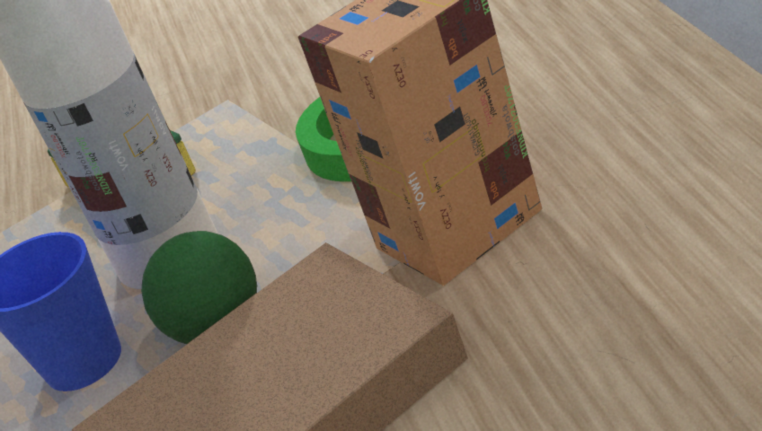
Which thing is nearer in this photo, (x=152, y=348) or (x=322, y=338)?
(x=322, y=338)

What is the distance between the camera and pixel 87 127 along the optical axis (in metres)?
0.739

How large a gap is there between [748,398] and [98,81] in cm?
41.8

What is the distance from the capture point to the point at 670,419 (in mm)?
592

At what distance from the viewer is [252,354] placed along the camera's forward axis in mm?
668

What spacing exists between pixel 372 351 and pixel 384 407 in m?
0.030

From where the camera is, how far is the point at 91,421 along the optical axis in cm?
66.2

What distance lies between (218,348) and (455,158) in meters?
0.176

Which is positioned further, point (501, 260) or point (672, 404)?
point (501, 260)

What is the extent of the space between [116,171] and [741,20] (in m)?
0.496

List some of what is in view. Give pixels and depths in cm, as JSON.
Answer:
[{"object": "ball", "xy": [195, 283], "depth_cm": 70.1}]

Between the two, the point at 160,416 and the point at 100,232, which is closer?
the point at 160,416

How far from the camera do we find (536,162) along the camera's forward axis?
2.634 feet

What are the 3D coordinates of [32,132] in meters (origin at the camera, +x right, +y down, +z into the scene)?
(-0.312, -0.074, 1.066)

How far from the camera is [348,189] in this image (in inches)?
33.15

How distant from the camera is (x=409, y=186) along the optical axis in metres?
0.682

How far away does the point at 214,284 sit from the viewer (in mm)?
704

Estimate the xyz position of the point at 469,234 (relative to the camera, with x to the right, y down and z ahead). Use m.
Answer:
(0.054, 0.012, 0.725)
